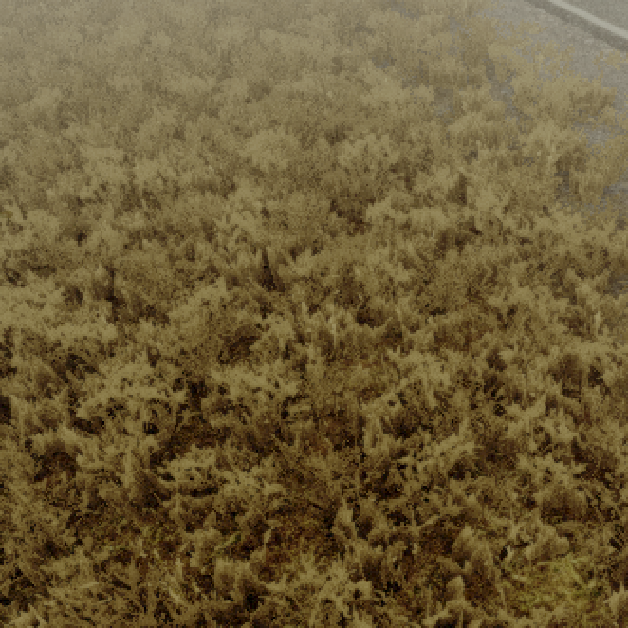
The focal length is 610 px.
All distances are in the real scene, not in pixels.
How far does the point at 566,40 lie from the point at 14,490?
10027 millimetres

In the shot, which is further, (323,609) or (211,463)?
(211,463)

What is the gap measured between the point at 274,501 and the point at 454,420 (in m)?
1.31

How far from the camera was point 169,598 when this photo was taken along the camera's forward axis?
3676mm

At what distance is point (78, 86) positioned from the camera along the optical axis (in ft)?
29.1

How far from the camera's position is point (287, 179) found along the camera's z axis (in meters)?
6.79

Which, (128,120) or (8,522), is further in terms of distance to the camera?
(128,120)

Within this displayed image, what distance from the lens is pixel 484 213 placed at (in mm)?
5745

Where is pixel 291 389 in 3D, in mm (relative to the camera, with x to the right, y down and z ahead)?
(-139, 530, 4229)

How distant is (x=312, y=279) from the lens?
570 cm

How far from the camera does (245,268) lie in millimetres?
5727

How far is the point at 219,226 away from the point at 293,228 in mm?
726

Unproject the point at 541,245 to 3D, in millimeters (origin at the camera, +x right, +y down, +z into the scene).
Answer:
(2211, -653, 5688)

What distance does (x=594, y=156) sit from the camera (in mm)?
6816

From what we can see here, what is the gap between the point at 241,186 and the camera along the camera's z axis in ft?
21.6

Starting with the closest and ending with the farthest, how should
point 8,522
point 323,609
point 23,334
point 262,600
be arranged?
point 323,609 < point 262,600 < point 8,522 < point 23,334

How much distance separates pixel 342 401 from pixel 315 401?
204 millimetres

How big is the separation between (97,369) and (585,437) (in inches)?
152

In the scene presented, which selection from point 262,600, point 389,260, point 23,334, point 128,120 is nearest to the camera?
point 262,600

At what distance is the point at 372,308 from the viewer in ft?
17.0

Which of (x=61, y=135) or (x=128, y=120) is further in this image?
(x=61, y=135)

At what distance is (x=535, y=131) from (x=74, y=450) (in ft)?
17.4

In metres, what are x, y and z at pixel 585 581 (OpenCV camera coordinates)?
(1.63, 1.60, 3.49)
